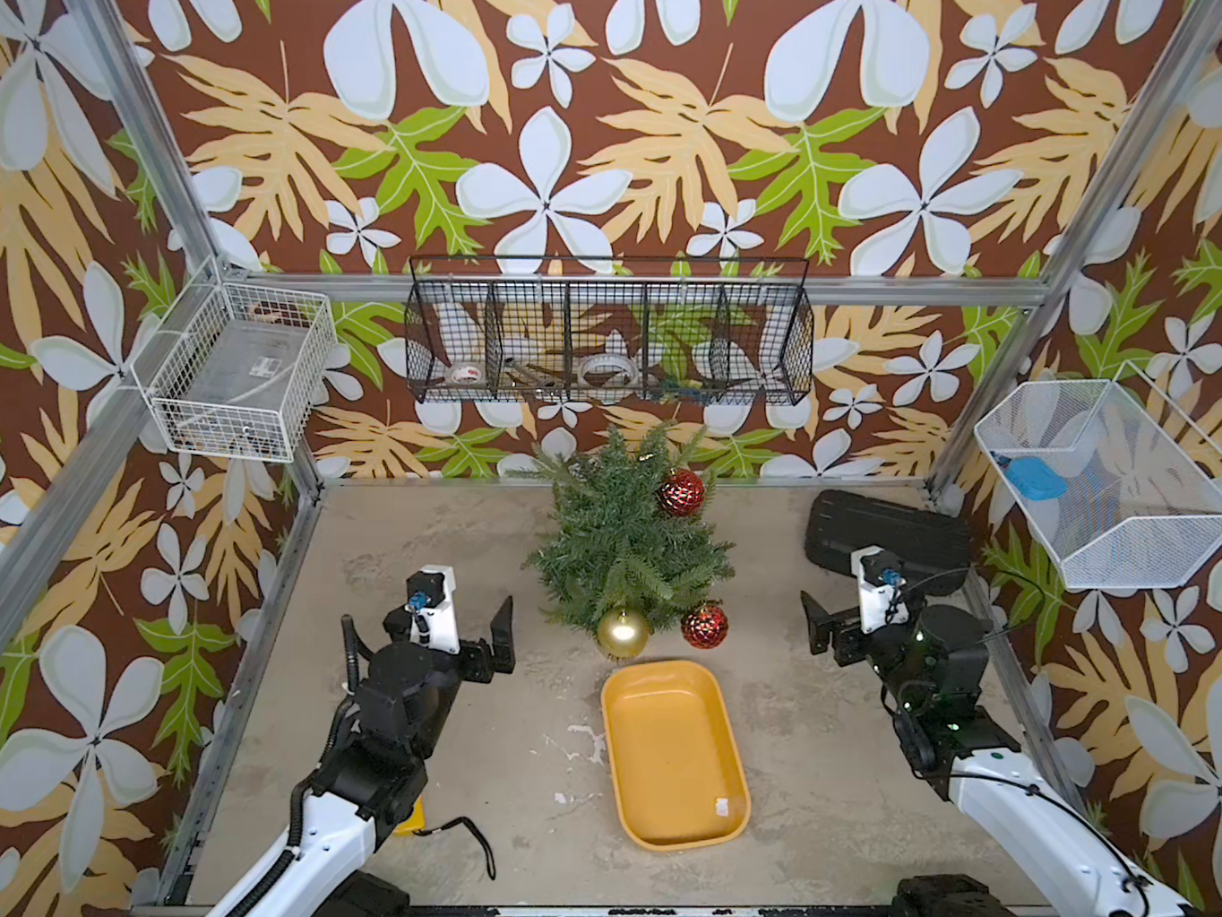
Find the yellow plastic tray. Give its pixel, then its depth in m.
(680, 785), 0.858 m
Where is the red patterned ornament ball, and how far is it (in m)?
(681, 492), 0.735 m
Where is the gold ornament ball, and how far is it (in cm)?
(623, 632), 73.0 cm
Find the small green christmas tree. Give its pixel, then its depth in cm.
(606, 540), 78.2 cm
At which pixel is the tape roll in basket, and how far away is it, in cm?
(620, 367), 99.5 cm
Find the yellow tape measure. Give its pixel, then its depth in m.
(489, 860), 0.816 m
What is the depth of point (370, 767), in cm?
59.3
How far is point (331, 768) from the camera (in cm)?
58.9
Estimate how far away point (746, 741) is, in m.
0.92
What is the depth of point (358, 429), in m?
1.17
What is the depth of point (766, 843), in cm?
83.5
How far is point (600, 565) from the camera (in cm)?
77.3
